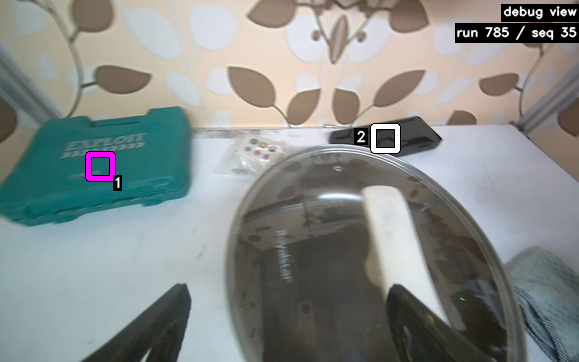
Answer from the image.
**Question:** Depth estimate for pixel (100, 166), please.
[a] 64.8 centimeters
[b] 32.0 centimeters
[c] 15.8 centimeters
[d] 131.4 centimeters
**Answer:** [b] 32.0 centimeters

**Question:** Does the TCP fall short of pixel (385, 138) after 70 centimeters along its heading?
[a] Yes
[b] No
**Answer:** [b] No

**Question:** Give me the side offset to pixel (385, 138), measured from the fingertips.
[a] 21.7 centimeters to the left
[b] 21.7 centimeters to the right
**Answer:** [b] 21.7 centimeters to the right

